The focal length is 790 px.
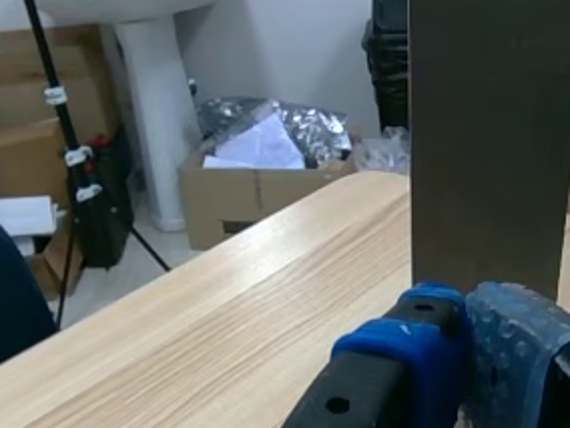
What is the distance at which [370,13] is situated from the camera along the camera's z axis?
2.481 metres

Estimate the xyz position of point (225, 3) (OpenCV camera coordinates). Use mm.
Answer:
(-171, -636, 2572)

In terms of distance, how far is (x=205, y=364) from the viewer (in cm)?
50.8

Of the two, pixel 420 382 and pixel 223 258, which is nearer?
pixel 420 382

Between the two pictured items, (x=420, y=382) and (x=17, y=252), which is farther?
(x=17, y=252)

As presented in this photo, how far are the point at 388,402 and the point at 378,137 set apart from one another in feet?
8.122

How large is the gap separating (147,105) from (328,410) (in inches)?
97.12

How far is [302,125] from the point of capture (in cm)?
234.8

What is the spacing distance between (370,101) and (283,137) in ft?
1.351

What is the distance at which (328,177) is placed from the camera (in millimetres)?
2230

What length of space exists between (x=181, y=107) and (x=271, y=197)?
46.9cm

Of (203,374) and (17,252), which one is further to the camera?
(17,252)

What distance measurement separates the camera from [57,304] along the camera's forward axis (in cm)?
209.7

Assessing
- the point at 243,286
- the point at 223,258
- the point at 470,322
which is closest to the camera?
the point at 470,322

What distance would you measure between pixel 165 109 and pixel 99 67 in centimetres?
24.5

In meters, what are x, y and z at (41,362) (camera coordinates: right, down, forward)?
(-0.160, 0.100, 0.538)

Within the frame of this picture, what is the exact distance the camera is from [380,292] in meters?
0.562

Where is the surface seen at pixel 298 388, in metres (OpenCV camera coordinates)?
(0.008, 0.105, 0.471)

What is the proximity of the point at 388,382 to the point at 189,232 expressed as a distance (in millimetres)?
2307

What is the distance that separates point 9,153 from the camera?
7.465ft

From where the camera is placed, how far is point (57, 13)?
7.594ft

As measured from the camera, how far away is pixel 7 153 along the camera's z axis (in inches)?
89.49

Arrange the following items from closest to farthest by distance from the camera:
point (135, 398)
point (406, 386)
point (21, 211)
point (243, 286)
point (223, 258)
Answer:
point (406, 386) → point (135, 398) → point (243, 286) → point (223, 258) → point (21, 211)
